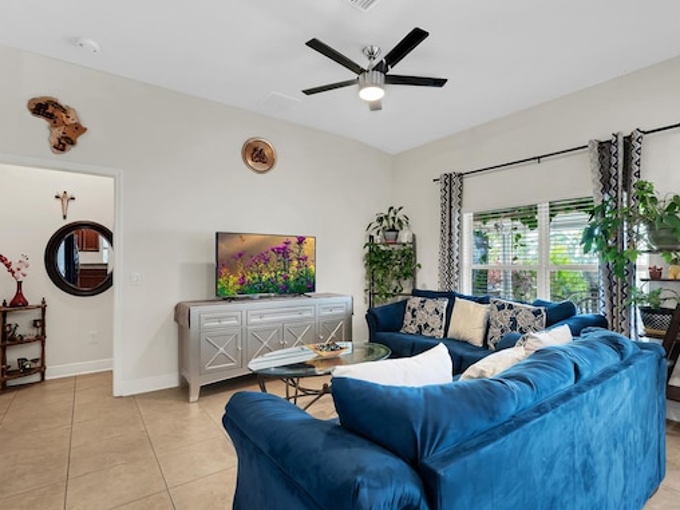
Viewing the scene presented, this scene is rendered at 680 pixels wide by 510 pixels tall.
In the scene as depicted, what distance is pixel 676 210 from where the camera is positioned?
2538 millimetres

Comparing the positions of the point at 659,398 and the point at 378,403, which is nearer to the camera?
the point at 378,403

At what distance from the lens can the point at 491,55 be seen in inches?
116

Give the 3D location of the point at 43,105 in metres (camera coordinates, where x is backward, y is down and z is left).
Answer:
(-3.29, -1.26, 2.48)

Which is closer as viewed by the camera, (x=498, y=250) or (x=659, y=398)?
(x=659, y=398)

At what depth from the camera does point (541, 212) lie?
3.82 metres

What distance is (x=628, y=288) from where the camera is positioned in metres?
2.98

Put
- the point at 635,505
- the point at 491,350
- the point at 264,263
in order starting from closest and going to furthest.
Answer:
the point at 635,505
the point at 491,350
the point at 264,263

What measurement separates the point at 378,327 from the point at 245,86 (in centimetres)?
281

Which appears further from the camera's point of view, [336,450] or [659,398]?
[659,398]

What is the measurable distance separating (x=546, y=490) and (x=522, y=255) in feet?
10.7

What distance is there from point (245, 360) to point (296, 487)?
2778 mm

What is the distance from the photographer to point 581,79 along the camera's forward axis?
327 cm

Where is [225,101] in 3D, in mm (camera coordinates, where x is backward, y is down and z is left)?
(-4042, -1629, 1201)

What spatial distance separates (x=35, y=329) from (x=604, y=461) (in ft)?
16.5

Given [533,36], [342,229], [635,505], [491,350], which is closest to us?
[635,505]

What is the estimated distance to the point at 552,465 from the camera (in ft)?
3.92

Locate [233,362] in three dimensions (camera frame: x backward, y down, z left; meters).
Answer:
(-3.61, 1.02, 1.00)

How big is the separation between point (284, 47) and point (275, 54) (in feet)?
0.45

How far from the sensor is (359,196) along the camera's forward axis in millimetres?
5210

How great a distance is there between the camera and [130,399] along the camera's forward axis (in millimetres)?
3487

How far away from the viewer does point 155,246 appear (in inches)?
148

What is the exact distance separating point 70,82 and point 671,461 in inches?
212
